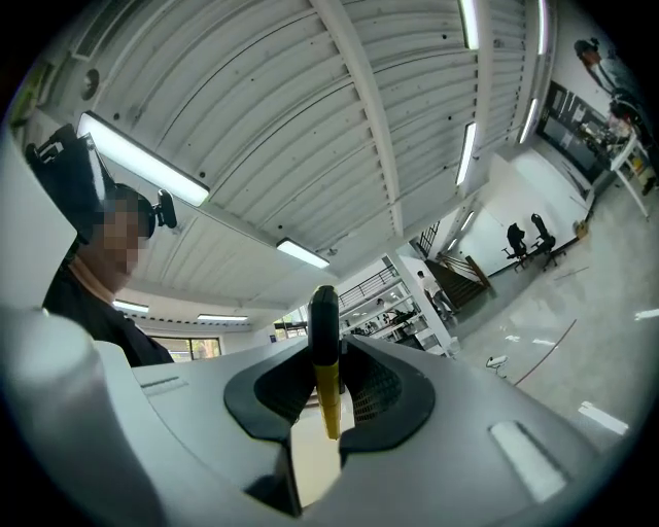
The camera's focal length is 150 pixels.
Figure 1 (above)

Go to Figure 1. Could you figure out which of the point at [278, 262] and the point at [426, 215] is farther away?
The point at [426, 215]
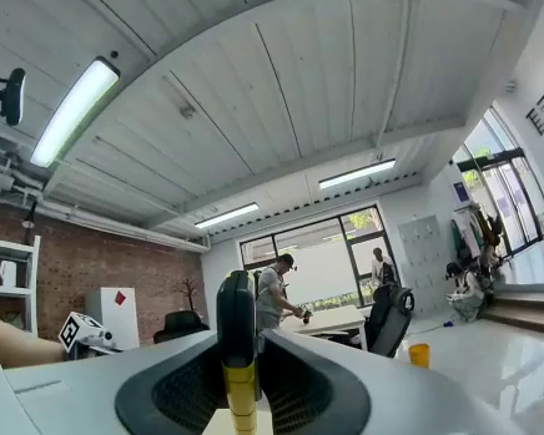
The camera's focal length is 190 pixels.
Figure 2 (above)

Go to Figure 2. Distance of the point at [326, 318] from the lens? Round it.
206 cm
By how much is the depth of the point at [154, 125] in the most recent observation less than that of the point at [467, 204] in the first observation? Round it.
208 cm
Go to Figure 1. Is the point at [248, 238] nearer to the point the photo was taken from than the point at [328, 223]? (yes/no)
Yes
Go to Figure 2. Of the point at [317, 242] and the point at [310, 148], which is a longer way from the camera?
The point at [317, 242]
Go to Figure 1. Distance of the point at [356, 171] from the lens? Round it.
185 cm
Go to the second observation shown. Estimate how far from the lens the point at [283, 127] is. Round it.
207 cm
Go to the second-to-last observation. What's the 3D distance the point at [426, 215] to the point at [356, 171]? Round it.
270 cm
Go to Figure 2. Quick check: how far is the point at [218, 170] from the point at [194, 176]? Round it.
36 cm
